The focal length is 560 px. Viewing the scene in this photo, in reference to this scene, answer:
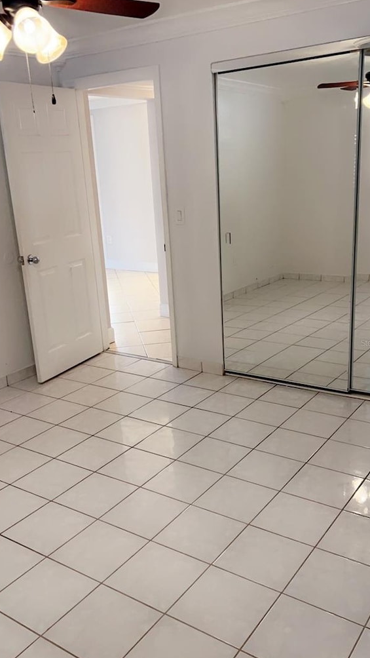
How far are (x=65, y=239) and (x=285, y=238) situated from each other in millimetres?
1658

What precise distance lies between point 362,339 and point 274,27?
6.53 ft

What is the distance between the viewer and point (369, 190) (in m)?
3.43

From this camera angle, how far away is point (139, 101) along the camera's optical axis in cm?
773

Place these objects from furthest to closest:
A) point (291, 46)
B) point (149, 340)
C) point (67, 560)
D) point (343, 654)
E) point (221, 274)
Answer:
1. point (149, 340)
2. point (221, 274)
3. point (291, 46)
4. point (67, 560)
5. point (343, 654)

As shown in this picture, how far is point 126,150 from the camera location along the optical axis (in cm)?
822

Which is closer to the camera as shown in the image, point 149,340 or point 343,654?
point 343,654

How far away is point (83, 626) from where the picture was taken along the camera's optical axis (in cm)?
192

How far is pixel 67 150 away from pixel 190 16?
1.32 m

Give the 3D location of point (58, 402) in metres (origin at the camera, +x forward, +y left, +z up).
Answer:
(3.84, 0.87, -0.51)

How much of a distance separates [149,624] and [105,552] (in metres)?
0.44

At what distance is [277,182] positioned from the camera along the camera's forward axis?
3834 mm

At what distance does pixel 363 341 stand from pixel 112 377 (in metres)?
1.84

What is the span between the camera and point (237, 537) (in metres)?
2.33

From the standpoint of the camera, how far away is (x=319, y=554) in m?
2.20

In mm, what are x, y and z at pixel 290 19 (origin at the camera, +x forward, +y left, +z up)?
(3271, -611, 1789)

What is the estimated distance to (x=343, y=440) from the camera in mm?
3063

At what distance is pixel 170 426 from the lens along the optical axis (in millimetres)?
3370

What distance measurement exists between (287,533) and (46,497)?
118 cm

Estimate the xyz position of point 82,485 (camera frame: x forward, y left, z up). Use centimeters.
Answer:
(280, 52, -79)

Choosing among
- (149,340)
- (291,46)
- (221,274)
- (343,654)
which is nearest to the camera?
(343,654)

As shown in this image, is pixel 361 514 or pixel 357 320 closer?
pixel 361 514

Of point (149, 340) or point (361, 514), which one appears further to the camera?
point (149, 340)
